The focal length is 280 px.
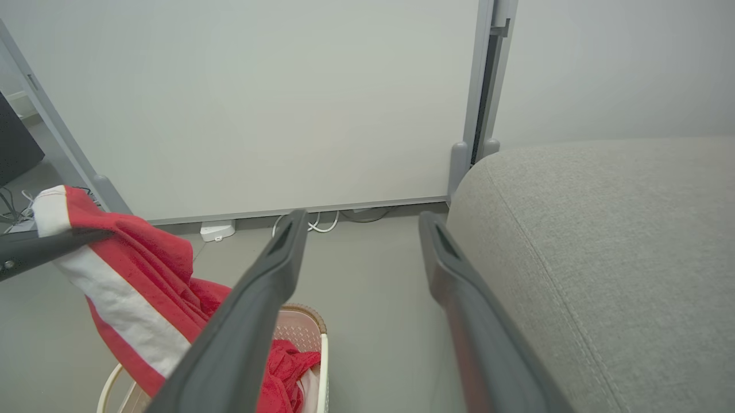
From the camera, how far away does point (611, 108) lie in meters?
0.64

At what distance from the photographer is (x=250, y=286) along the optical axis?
0.07 metres

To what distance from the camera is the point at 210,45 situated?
54.7cm

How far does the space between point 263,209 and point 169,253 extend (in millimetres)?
549

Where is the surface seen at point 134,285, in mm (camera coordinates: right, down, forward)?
(-193, 69, 226)

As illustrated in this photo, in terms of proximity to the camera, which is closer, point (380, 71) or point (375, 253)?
point (380, 71)

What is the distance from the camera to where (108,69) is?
562 millimetres

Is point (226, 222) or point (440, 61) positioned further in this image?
point (226, 222)

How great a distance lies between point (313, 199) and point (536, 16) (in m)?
0.65

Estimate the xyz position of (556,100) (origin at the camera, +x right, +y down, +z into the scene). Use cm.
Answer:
(43.9, -23.8, 62.9)

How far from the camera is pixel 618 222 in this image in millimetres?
259

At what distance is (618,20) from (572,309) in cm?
64.7

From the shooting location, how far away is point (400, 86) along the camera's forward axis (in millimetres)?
606

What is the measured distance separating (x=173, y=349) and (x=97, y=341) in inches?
21.98

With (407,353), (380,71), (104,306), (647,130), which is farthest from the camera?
(647,130)

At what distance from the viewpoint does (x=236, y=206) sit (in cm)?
78.6

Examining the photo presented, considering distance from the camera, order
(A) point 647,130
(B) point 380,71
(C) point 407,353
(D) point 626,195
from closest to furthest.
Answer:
(D) point 626,195 → (C) point 407,353 → (B) point 380,71 → (A) point 647,130

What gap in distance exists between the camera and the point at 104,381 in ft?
1.69

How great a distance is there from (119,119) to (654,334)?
93.6cm

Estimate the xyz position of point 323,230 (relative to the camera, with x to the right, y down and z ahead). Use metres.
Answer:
(-0.124, 0.079, 0.828)

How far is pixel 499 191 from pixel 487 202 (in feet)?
0.07

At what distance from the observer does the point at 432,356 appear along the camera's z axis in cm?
52.0
